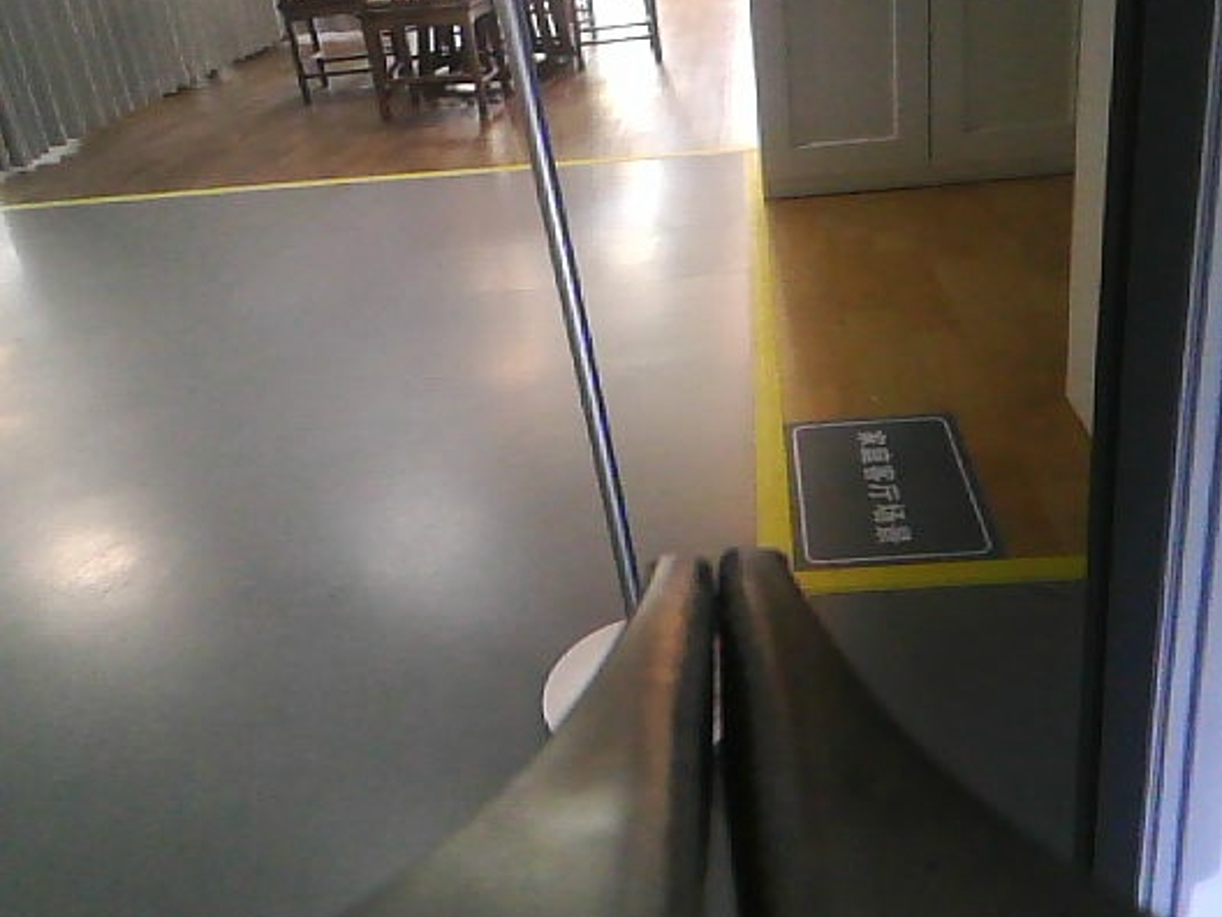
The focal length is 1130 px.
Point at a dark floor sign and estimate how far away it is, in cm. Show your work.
Position in the image: (885, 487)
Endpoints: (795, 497), (975, 485)
Size in the image = √((975 - 795)² + (497 - 485)²) = 180 px
True size ≈ 29.0 cm
Distance = focal length · true size / size in the image = 1130 · 29.0 / 180 = 182.1 cm
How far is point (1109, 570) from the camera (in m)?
0.68
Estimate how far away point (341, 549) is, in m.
1.88
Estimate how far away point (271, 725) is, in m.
1.52
